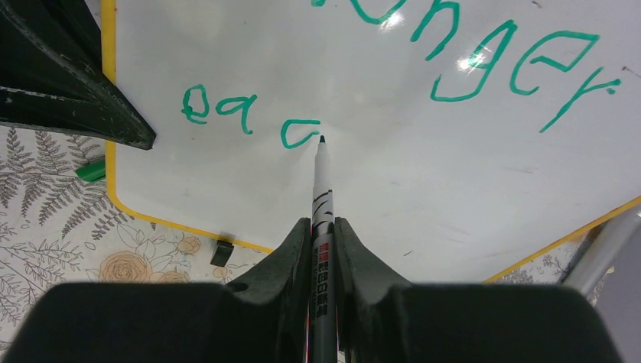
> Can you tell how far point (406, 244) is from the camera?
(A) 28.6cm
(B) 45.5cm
A
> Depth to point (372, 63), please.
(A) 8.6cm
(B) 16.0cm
B
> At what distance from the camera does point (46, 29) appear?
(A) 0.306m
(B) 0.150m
B
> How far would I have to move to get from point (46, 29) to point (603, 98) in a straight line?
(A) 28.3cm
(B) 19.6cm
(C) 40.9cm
A
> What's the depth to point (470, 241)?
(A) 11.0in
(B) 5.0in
A
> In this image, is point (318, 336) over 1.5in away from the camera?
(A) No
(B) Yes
B
